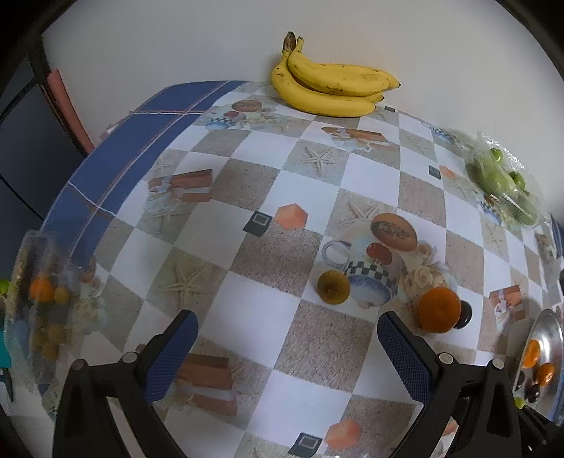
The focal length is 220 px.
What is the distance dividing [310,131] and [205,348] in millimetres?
281

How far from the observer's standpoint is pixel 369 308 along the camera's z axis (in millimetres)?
167

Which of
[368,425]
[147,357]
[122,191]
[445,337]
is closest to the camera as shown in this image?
[147,357]

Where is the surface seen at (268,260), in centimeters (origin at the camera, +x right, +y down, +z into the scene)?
(-1.5, 1.1, 18.6)

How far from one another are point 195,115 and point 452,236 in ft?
1.367

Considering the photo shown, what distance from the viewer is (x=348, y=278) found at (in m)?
0.161

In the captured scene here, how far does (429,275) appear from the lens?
6.94 inches

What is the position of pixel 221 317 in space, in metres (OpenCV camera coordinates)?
(-0.052, 0.056, 0.165)

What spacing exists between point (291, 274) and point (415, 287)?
0.380 feet

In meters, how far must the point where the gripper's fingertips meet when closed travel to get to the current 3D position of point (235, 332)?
0.059

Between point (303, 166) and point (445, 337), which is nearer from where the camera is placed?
point (445, 337)

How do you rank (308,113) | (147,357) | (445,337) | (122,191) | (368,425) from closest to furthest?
1. (147,357)
2. (368,425)
3. (445,337)
4. (122,191)
5. (308,113)

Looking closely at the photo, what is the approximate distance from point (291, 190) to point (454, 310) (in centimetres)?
19.0

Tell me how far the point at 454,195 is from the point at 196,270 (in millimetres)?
318

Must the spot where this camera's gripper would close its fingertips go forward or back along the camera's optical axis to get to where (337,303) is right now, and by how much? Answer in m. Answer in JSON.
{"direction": "forward", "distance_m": 0.027}

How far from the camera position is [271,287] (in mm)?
176

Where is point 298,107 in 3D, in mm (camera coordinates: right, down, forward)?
(19, -216, 281)

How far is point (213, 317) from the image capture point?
6.50 inches

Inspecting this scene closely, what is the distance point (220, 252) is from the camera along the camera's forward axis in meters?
0.190

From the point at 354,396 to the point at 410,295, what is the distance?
100 mm

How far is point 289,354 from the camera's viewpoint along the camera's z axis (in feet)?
0.502

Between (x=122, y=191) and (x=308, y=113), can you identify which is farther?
(x=308, y=113)

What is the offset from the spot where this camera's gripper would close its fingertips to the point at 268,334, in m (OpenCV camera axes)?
(-0.014, 0.033, 0.029)

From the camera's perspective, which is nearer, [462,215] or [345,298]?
[345,298]

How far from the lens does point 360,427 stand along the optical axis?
0.122 meters

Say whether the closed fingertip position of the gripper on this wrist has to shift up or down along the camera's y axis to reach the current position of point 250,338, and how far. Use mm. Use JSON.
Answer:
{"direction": "down", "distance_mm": 36}

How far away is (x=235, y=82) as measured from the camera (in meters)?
0.355
